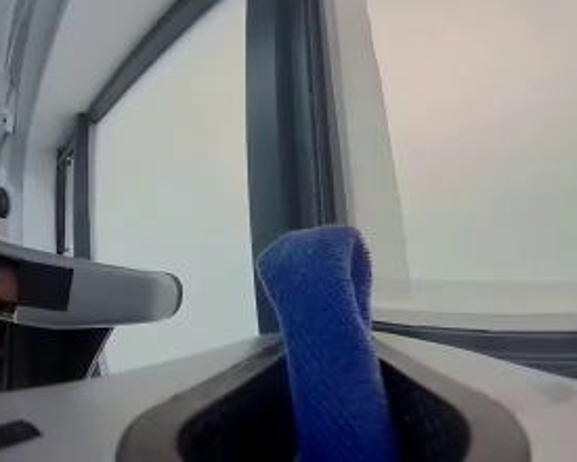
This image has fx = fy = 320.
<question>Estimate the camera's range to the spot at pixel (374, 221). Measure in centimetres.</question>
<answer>Approximately 46.9 cm</answer>
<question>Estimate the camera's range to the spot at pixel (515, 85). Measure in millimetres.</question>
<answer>Approximately 305 mm</answer>
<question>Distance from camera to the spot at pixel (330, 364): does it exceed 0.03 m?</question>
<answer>Yes</answer>
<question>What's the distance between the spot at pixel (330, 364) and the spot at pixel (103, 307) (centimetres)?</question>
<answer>Approximately 11.2 cm</answer>
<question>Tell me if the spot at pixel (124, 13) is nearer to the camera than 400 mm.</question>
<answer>No</answer>
